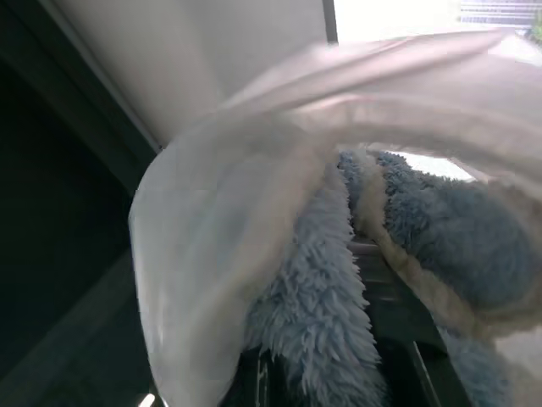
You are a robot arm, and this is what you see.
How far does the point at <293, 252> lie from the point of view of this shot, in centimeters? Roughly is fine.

6 centimeters

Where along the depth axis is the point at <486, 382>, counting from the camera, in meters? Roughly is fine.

0.07 meters

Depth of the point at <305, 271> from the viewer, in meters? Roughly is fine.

0.06 meters

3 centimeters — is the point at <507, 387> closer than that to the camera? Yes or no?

No

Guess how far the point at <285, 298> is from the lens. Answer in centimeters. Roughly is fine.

6 centimeters

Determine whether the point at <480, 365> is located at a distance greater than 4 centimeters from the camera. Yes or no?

Yes

